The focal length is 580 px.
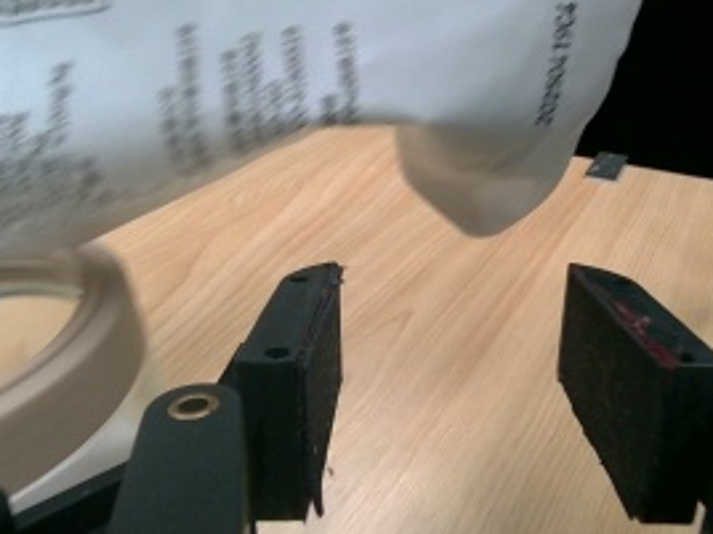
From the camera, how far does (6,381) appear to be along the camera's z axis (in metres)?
0.099

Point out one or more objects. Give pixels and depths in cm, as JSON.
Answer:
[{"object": "pouch", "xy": [232, 81], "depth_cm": 9.3}]

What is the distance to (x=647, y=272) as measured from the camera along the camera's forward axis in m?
0.280

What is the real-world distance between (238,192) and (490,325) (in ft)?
0.681

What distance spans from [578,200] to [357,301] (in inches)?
6.60

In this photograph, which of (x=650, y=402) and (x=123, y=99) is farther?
(x=123, y=99)

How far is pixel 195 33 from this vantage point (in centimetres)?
9.2

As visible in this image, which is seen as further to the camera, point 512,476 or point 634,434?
point 512,476

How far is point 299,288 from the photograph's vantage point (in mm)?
93

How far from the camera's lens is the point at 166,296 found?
0.287 meters

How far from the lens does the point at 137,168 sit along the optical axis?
97mm

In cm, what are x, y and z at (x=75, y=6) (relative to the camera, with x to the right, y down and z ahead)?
(-4.3, -4.0, 9.2)

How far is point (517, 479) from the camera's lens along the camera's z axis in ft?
0.601

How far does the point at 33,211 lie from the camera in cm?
9.7

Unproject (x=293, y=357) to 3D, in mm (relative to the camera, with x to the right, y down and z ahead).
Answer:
(-8, 11, 72)

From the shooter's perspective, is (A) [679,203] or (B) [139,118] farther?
(A) [679,203]

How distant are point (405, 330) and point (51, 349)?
165 mm

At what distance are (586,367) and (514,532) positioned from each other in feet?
0.328
